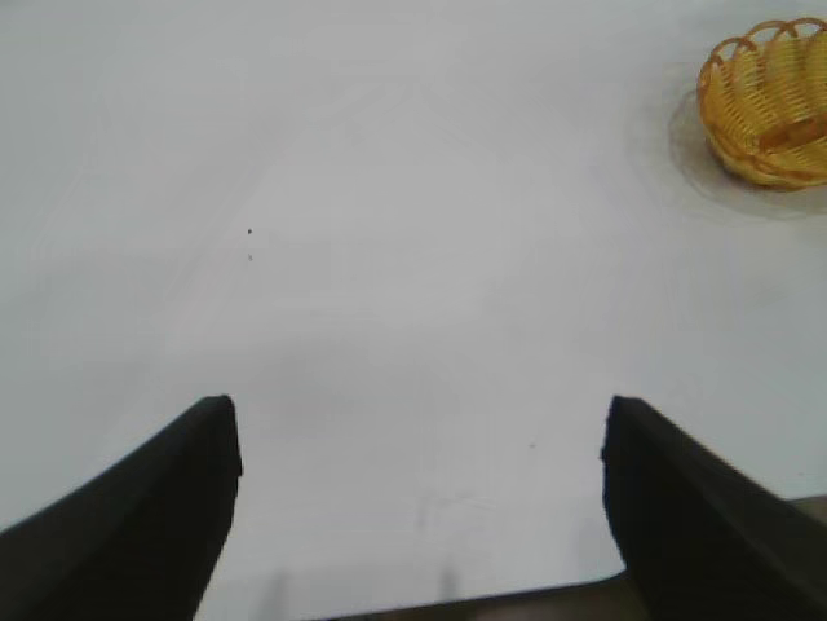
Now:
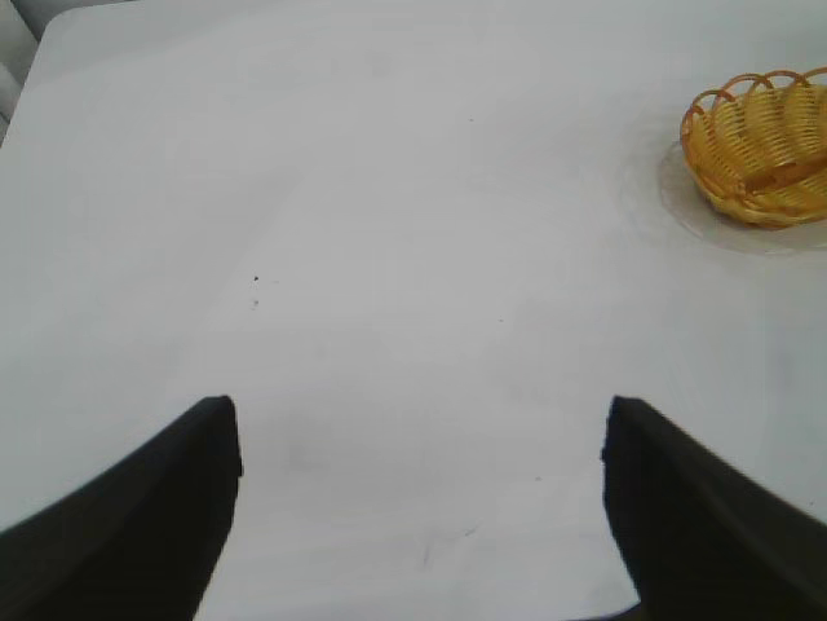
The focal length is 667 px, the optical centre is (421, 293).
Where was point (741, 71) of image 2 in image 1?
[766, 19]
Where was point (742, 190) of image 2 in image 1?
[755, 149]
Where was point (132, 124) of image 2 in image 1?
[115, 56]
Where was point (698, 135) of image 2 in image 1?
[715, 87]
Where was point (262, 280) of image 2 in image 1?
[256, 233]
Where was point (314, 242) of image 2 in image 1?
[310, 193]
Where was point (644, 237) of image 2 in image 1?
[651, 196]
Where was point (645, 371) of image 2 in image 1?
[645, 338]
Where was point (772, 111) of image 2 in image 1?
[793, 62]
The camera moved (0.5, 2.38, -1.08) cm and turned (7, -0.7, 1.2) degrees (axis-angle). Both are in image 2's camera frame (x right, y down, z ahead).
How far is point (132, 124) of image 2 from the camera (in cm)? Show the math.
Match in image 1: (115, 56)
Lens distortion: small
Without the rotation = (115, 56) rotated by (-7, 0.7, -1.2) degrees = (131, 151)
Disparity in y = 151 - 124 = 27 px
Pixels from centre = 151 - 293 = -142 px
Depth = (focal length * move down - pixels from centre * move ahead) / disparity = (667 * 2.38 - (-142) * (-1.08)) / 27 = (1587.46 - 153.36) / 27 = 1434.1 / 27 = 53.1 cm
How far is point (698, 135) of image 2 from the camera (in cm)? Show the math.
Match in image 1: (715, 87)
Lens distortion: small
Without the rotation = (715, 87) rotated by (-7, 0.7, -1.2) degrees = (712, 167)
Disparity in y = 167 - 135 = 32 px
Pixels from centre = 167 - 293 = -126 px
Depth = (focal length * move down - pixels from centre * move ahead) / disparity = (667 * 2.38 - (-126) * (-1.08)) / 32 = (1587.46 - 136.08) / 32 = 1451.38 / 32 = 45.4 cm
